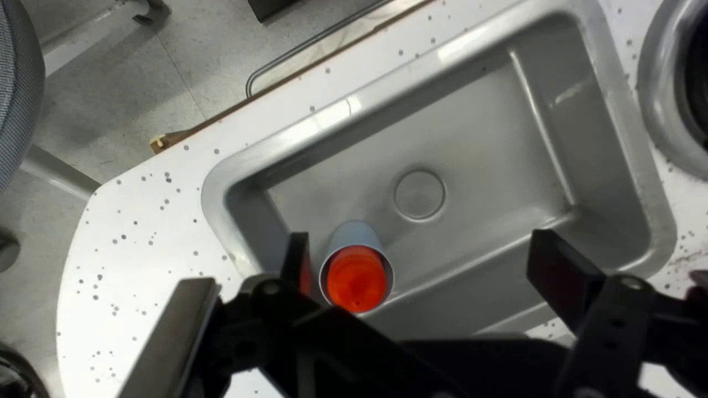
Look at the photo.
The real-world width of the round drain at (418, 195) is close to 0.039 m.
